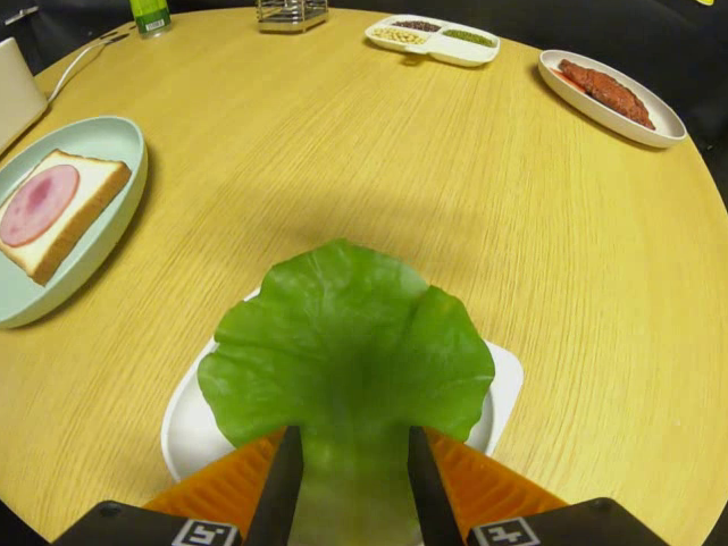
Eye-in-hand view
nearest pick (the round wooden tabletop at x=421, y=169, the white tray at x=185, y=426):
white tray
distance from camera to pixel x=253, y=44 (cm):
39.4
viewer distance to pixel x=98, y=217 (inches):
8.7
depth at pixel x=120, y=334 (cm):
19.4
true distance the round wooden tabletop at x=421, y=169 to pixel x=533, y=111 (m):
0.161
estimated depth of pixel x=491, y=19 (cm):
44.1
